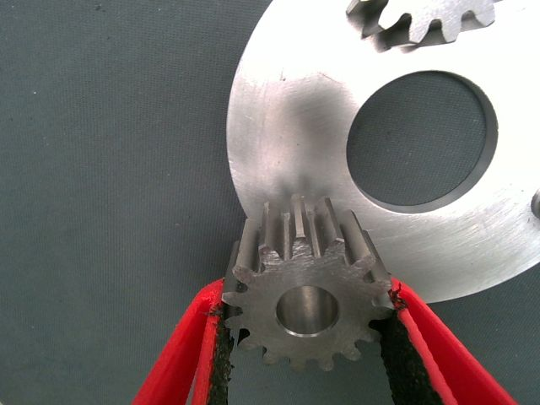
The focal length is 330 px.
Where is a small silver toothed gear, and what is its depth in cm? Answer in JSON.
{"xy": [317, 314], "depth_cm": 8.4}
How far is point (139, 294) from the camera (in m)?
0.16
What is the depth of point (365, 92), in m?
0.10
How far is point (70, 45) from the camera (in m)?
0.12
